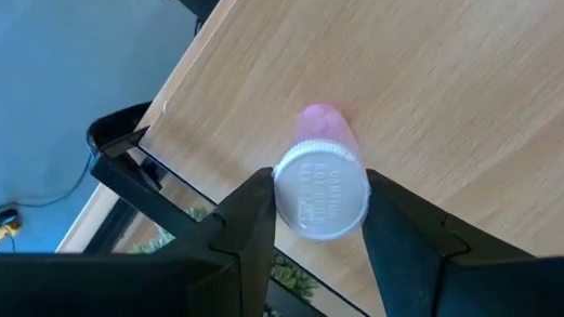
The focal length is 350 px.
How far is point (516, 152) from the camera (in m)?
0.144
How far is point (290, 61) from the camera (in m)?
0.145
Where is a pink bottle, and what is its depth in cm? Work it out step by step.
Location: (320, 171)
Opposite edges: (274, 179), (362, 165)
Span in the image = √((362 − 274)² + (179 − 165)²) = 89 px
Real span ≈ 2.3 cm
Distance = focal length × real span ÷ span in the image = 350 × 2.3 ÷ 89 = 9.0 cm
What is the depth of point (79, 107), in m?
1.079
